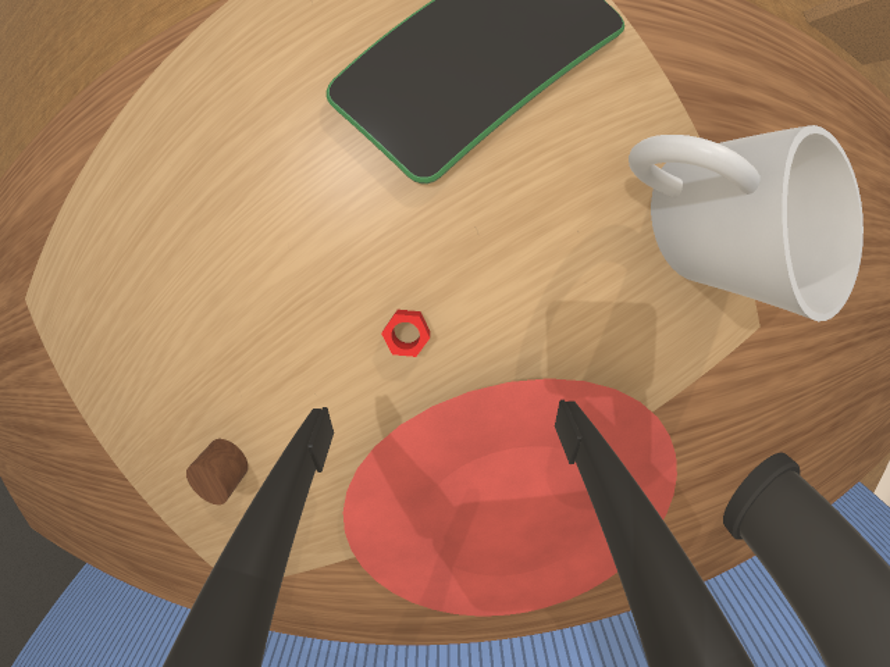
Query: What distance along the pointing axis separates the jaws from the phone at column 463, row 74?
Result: 0.064 metres.
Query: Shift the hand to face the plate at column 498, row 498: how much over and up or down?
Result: Right: 0.033 metres / down: 0.089 metres.
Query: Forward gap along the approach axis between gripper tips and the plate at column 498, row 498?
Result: 0.028 metres.
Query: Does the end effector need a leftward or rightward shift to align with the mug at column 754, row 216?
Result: Right.
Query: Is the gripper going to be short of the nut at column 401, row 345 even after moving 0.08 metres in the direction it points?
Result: No.
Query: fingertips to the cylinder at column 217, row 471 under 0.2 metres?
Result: Yes.
